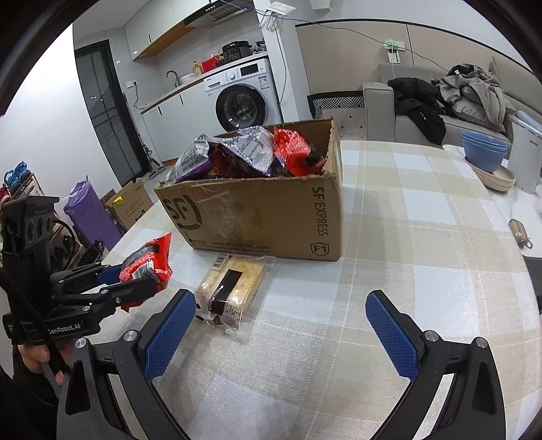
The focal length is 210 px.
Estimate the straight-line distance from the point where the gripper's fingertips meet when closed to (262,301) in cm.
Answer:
8.0

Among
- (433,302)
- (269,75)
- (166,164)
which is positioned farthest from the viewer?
(166,164)

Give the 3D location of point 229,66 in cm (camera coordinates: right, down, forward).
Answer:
(-48.4, -156.8, 142.0)

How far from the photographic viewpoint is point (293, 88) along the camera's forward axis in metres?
1.536

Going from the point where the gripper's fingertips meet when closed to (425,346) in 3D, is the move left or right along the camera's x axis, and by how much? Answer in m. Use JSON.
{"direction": "right", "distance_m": 0.053}

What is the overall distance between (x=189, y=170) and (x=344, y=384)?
0.244 meters

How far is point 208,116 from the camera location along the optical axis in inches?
74.30

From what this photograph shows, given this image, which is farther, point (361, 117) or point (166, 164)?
point (166, 164)

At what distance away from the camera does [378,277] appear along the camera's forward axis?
193 mm

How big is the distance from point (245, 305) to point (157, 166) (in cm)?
322.2

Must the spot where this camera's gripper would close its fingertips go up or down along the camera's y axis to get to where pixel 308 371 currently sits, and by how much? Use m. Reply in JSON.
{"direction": "down", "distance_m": 0.075}

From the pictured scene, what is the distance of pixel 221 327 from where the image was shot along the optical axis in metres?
0.183

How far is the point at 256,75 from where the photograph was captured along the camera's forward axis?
1.425 metres

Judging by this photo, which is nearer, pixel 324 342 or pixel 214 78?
pixel 324 342

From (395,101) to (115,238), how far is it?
92.41 inches

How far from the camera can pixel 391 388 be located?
113 mm

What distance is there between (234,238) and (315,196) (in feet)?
0.373

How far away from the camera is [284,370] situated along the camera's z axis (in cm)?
14.5

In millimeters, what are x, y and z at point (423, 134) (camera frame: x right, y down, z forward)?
(992, -697, 1071)

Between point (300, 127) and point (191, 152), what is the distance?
6.49 inches

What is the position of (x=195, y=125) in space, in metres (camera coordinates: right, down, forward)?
(-0.999, -1.263, 2.023)

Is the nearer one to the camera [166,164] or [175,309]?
[175,309]

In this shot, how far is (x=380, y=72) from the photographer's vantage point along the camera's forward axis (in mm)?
1487

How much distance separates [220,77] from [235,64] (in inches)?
7.95

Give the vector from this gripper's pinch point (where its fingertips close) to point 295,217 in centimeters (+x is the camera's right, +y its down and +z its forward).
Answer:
(1.2, -5.2, 5.7)

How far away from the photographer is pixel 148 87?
6.387 ft

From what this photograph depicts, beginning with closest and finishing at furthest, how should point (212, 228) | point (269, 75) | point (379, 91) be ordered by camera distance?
point (212, 228)
point (379, 91)
point (269, 75)
